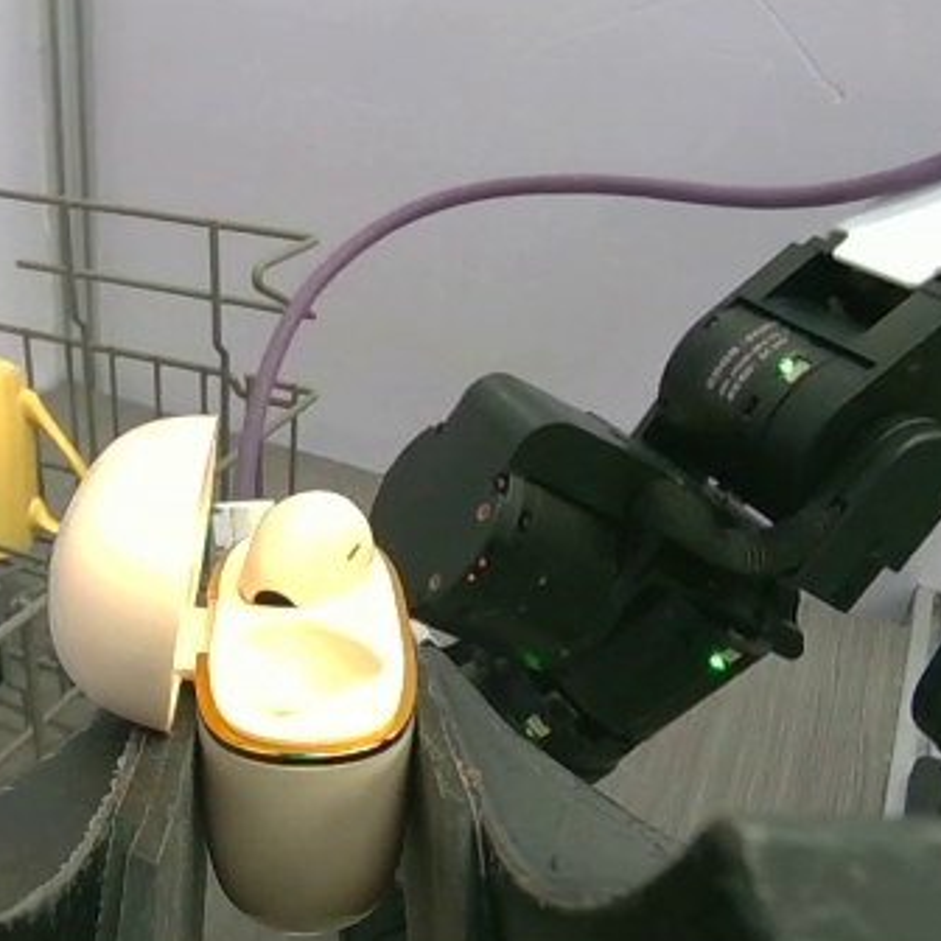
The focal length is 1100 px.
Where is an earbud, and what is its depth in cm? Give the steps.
Position in the image: (312, 550)
Edge pixels: (250, 548), (373, 548)
Size in the image = 373 - 250 = 123 px
True size ~ 1.3 cm
Depth = focal length * true size / size in the image = 1100 * 1.3 / 123 = 11.6 cm
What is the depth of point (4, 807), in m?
0.089
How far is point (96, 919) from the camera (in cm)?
6.8
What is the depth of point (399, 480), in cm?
30.1
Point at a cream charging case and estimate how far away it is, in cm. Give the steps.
Position in the image: (306, 690)
Edge pixels: (107, 449), (400, 856)
Size in the image = sqrt((400 - 107)**2 + (856 - 449)**2) = 501 px
True size ~ 5.2 cm
Depth = focal length * true size / size in the image = 1100 * 5.2 / 501 = 11.4 cm
